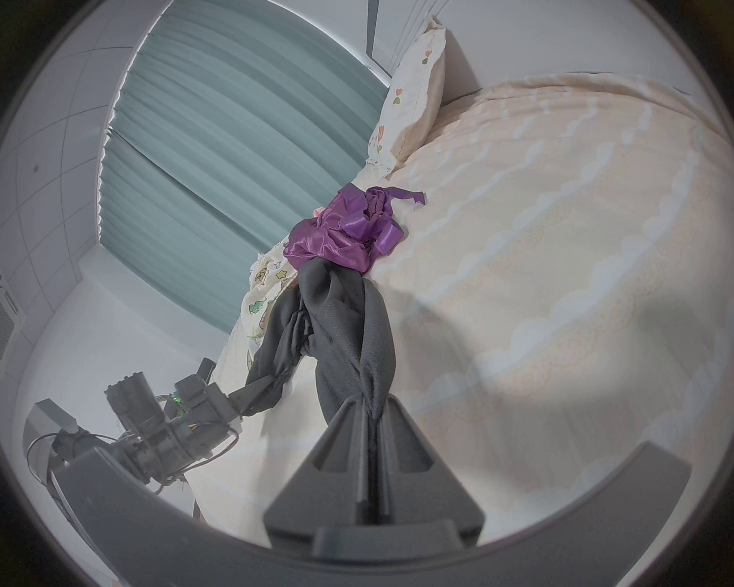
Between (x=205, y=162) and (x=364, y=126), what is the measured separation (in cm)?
126.8

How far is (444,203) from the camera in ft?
0.71

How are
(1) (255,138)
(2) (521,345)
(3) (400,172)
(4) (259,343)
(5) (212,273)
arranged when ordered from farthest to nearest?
(5) (212,273), (1) (255,138), (3) (400,172), (4) (259,343), (2) (521,345)

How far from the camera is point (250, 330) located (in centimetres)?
32.2

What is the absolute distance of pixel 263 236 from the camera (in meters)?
1.61

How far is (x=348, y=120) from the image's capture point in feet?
3.53

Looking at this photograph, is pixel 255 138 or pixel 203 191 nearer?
pixel 255 138

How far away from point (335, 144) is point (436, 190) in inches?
52.53

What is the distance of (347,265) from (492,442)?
228mm

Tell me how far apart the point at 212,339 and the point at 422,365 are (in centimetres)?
318.2

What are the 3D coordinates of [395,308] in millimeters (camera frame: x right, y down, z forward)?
(27, 13, 186)

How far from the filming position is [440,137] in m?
0.35

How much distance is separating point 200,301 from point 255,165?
6.310 feet

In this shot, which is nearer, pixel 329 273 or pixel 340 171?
pixel 329 273

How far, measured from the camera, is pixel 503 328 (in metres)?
0.10

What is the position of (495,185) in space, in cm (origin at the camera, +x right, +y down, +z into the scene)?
(13.3, -11.2, 16.6)

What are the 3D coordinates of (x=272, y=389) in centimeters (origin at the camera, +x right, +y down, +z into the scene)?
(-13.1, 13.4, 24.5)

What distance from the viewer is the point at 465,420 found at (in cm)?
9.0

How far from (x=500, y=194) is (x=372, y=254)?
0.17 metres

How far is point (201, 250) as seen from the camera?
163.9cm

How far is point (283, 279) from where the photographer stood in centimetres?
36.9

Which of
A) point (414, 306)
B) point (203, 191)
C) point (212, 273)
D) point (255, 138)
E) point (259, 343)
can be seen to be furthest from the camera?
point (212, 273)

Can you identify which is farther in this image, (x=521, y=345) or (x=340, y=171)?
(x=340, y=171)
